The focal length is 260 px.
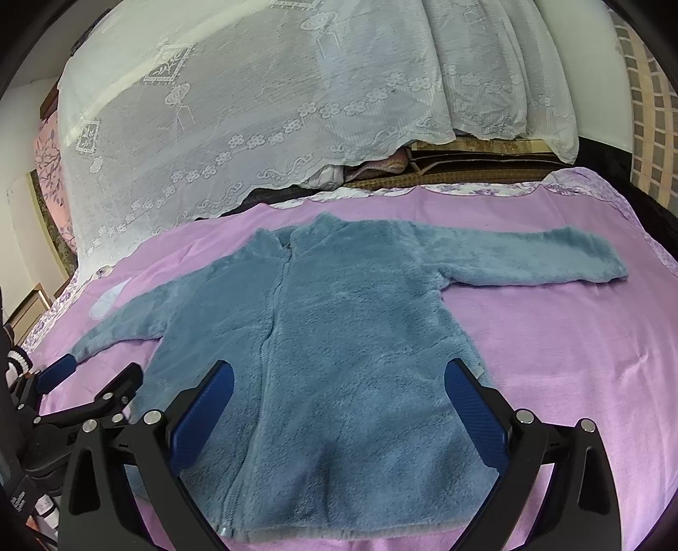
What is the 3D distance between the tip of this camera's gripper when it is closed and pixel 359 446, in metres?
0.060

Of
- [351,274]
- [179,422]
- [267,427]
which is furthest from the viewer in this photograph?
[351,274]

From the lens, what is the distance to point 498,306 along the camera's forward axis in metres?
0.229

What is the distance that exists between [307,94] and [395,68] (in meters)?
0.224

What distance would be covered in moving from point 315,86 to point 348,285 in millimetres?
535

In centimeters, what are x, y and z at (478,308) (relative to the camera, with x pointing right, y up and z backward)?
(13.7, -2.0, -23.5)

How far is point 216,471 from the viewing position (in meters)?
0.131

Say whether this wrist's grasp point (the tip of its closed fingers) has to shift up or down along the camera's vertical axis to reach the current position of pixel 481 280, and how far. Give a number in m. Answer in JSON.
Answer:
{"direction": "up", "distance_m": 0.045}

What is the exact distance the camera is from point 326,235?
394 mm

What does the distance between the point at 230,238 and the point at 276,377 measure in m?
0.389

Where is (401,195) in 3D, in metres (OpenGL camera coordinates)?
(0.113, 0.173, -0.454)

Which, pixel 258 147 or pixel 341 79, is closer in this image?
pixel 341 79

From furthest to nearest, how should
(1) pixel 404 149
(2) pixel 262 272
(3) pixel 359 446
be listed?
(1) pixel 404 149, (2) pixel 262 272, (3) pixel 359 446

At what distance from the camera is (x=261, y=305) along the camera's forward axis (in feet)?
0.949

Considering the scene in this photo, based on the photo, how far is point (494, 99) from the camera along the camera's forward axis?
1.390ft

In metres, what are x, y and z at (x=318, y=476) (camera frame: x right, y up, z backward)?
(-0.013, -0.109, -0.122)

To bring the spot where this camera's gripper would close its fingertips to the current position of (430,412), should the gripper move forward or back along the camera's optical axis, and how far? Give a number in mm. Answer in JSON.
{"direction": "forward", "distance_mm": 20}

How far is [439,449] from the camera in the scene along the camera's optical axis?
122mm

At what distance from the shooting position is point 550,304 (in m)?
0.208

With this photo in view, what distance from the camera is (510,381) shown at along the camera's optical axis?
162mm

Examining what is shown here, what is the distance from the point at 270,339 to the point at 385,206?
0.308 metres

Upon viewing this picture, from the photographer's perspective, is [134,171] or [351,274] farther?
[134,171]

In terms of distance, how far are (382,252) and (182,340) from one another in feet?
0.886

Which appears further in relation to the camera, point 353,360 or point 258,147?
point 258,147

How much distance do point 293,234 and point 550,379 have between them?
15.47 inches

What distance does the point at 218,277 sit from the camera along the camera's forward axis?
366 millimetres

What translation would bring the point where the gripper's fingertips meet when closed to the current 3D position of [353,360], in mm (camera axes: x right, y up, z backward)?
(9, -20, -69)
